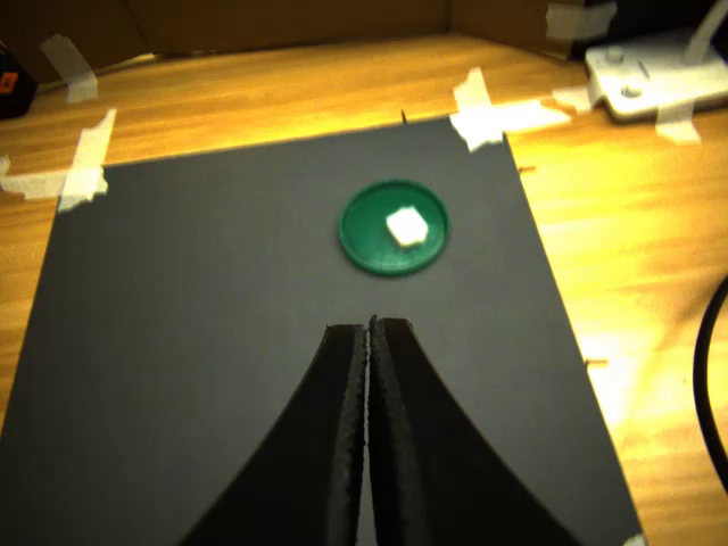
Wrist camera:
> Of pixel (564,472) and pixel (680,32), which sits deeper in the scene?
Looks like pixel (680,32).
